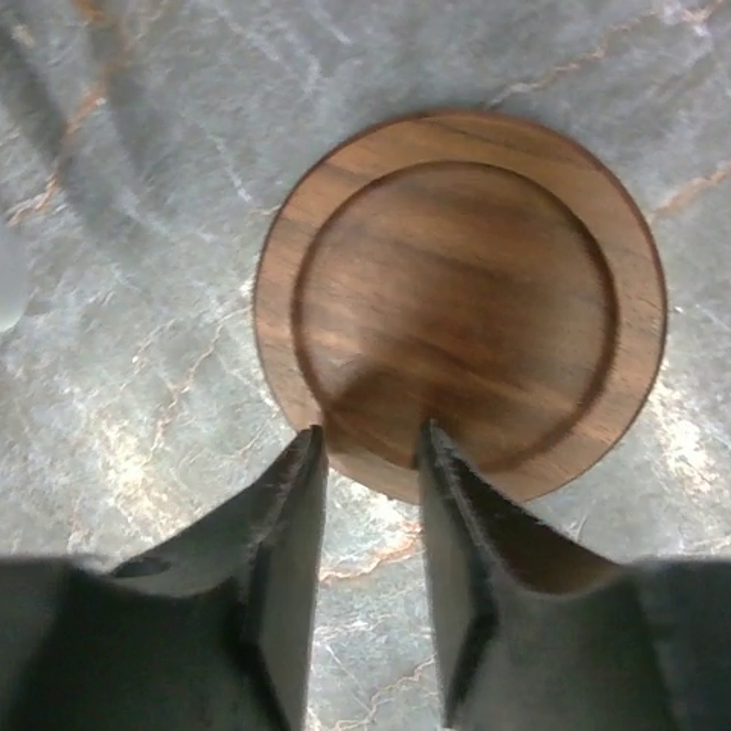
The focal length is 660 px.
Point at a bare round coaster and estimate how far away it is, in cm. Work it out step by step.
Position in the image: (460, 280)
Edge pixels: (255, 309), (664, 303)
Apparent size = √((664 - 255)² + (309 - 303)²) = 409 px
Real size ≈ 8.8 cm
Distance from the camera = focal length × real size / apparent size = 660 × 8.8 / 409 = 14.2 cm
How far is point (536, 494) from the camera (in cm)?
15.2
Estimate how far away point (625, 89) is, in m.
0.128
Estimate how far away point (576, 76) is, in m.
0.129
